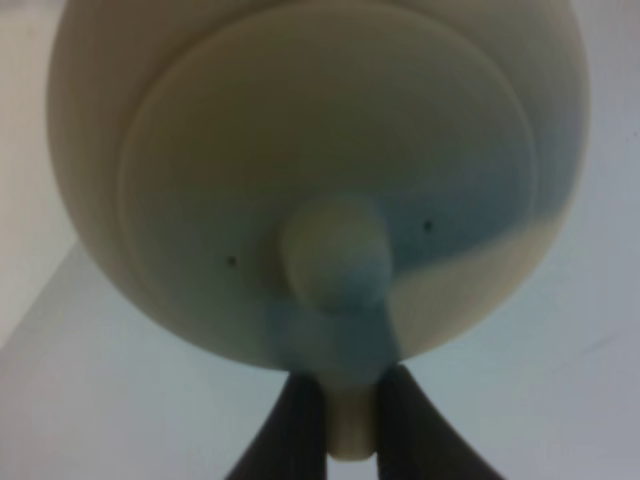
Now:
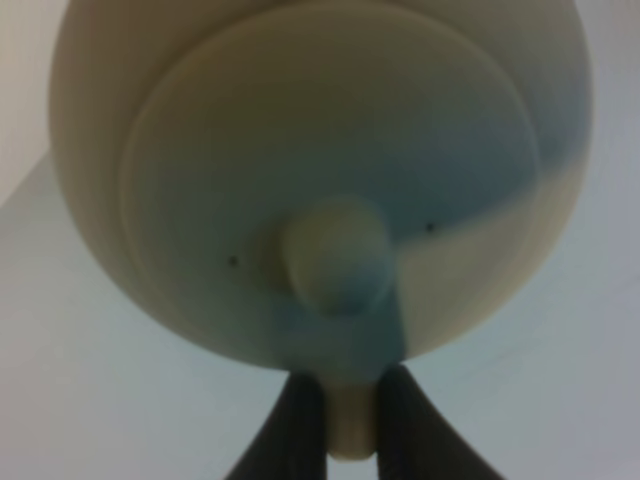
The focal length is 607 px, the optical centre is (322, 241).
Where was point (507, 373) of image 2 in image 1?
[604, 364]
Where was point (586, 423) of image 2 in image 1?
out of view
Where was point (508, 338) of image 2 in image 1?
[603, 328]
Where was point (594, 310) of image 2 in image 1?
out of view
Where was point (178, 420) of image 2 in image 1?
hidden
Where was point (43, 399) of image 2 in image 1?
[133, 418]
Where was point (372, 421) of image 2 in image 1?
on the gripper
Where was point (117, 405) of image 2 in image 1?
[204, 420]
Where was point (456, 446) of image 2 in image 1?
on the gripper
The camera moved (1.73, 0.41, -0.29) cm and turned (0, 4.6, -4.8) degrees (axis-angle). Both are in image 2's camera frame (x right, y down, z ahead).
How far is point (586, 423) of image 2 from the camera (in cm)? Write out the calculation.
Match in image 1: out of view, so can't triangulate
Depth ≈ 39.8 cm
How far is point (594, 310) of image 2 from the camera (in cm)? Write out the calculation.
Match in image 1: out of view, so can't triangulate
Depth ≈ 36.1 cm
